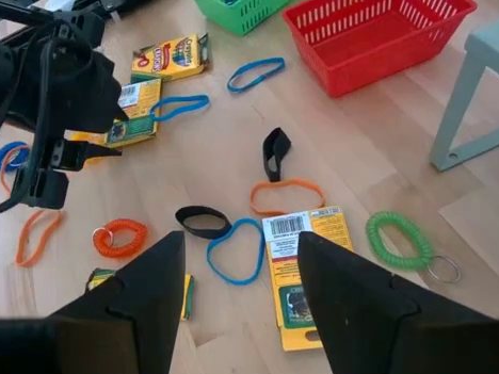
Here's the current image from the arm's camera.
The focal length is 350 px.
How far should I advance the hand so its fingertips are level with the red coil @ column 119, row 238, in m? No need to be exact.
Close to 0.23 m.
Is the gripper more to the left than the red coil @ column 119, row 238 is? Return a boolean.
False
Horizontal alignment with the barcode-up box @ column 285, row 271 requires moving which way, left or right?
I'd say right.
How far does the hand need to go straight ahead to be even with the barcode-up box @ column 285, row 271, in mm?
Roughly 151 mm ahead of the tips.
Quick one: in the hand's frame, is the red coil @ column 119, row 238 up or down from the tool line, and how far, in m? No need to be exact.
For the arm to point straight at the red coil @ column 119, row 238, its up/down shift in gripper coordinates is 0.12 m down.
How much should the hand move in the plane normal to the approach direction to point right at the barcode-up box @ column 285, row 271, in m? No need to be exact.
Move the gripper 0.05 m right and 0.11 m down.
